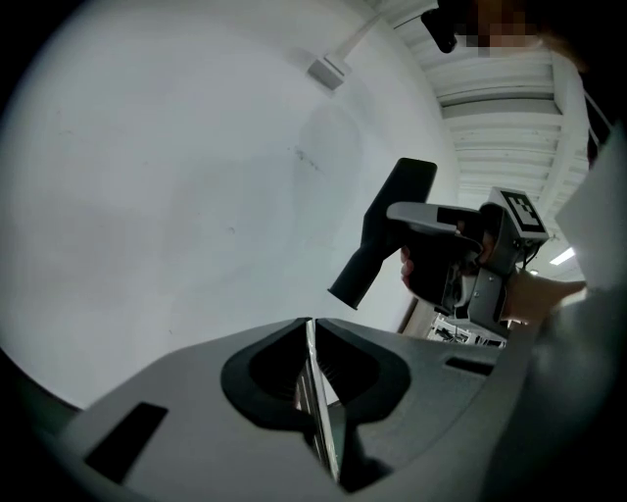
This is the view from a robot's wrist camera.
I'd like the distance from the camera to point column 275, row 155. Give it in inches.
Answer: Around 9.8 in
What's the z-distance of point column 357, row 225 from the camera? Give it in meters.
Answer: Around 0.402 m
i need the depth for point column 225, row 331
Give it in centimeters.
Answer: Around 26.5 cm
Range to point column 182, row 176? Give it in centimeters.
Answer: Around 17.6 cm
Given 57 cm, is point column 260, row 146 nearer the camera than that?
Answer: Yes
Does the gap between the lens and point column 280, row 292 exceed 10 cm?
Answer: Yes
